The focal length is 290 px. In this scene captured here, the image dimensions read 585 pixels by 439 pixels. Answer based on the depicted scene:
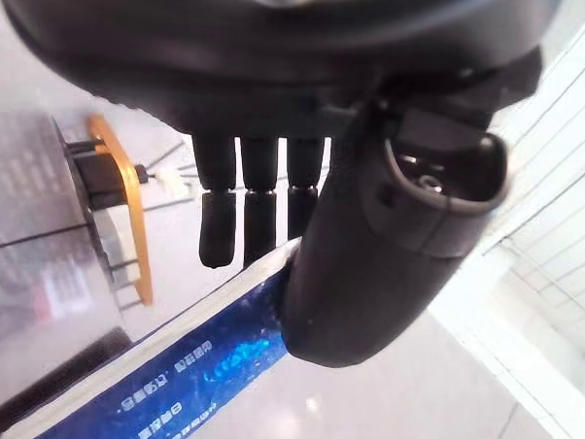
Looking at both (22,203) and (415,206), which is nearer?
(415,206)

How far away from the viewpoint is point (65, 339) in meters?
0.495

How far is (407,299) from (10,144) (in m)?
0.383

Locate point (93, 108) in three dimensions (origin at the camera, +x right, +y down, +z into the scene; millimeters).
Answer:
(-208, -116, 310)

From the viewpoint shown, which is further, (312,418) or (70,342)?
(312,418)

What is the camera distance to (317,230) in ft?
0.236

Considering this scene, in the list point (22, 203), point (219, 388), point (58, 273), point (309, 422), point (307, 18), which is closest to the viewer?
point (307, 18)

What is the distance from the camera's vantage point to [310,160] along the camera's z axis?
0.447ft

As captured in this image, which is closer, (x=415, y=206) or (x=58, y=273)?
(x=415, y=206)

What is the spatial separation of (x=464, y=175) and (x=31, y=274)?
50.8 cm

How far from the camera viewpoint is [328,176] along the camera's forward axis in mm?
68

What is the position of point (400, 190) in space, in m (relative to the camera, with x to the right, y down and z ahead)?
(0.020, -0.005, 0.053)

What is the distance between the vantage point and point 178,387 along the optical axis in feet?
0.297

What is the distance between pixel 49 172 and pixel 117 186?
0.089 meters

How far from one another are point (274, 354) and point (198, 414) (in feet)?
0.107

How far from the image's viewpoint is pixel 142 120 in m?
0.346

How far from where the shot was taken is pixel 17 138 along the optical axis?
28.5 centimetres

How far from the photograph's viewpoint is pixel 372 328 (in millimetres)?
75

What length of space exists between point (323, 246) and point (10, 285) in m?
0.489

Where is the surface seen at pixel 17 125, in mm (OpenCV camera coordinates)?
(-262, -89, 280)

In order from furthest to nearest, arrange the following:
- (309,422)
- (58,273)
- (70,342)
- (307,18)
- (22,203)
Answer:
(309,422)
(70,342)
(58,273)
(22,203)
(307,18)

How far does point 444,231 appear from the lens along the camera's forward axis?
0.054 meters

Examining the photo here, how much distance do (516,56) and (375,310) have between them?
0.055 meters
